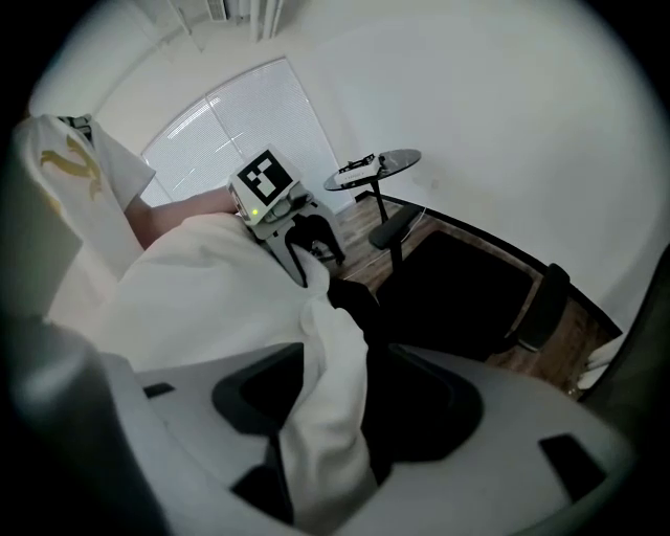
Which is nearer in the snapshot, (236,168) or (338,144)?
(236,168)

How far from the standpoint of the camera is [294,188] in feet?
0.638

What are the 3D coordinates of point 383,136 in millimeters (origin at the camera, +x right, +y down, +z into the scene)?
(470, -1353, 1356)

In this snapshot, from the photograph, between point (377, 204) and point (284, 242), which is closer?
point (284, 242)

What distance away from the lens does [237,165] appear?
63.15 inches

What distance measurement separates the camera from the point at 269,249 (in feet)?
0.721

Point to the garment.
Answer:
[209, 293]

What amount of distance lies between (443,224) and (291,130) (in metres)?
2.177

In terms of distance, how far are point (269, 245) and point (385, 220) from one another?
1474 millimetres

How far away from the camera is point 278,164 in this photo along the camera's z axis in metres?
0.172

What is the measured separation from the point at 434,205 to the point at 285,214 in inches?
64.98

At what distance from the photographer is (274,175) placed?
0.172m

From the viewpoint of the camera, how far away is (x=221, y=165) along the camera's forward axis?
4.974 feet

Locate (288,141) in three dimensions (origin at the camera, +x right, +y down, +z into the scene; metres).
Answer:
(-0.665, -1.632, 1.722)

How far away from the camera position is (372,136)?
149.6 centimetres

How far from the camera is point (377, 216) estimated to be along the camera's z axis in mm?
1954

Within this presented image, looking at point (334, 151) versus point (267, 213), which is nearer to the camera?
point (267, 213)

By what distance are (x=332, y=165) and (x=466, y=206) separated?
180.5 centimetres
